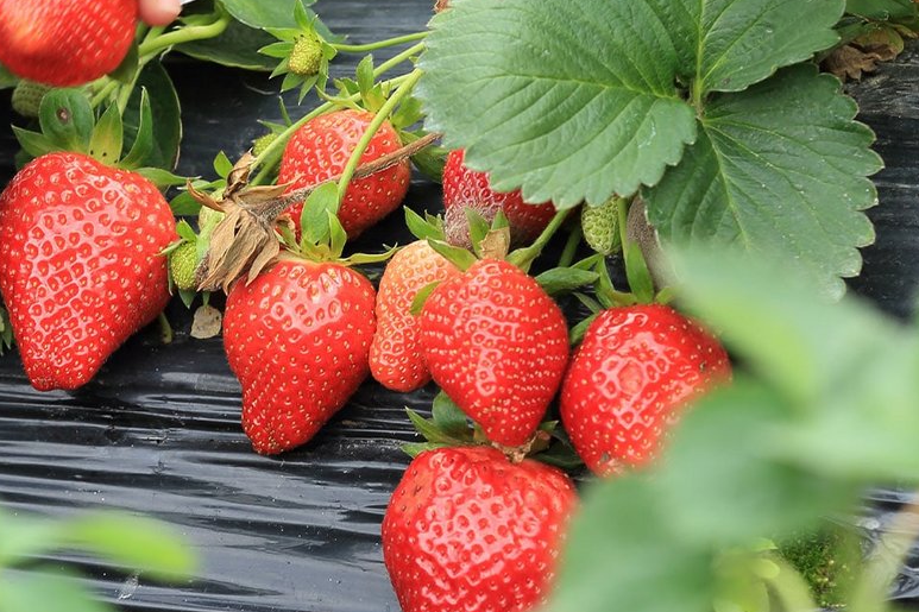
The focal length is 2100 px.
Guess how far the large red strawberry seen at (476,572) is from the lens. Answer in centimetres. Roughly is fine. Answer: 40 centimeters
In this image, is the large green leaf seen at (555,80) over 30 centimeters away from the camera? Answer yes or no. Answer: yes
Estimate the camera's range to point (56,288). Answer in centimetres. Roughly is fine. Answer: 46 centimeters
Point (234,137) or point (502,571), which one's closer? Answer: point (502,571)
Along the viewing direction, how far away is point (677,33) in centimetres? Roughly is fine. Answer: 43 centimeters
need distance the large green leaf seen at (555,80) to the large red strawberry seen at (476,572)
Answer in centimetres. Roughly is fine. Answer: 10 centimeters
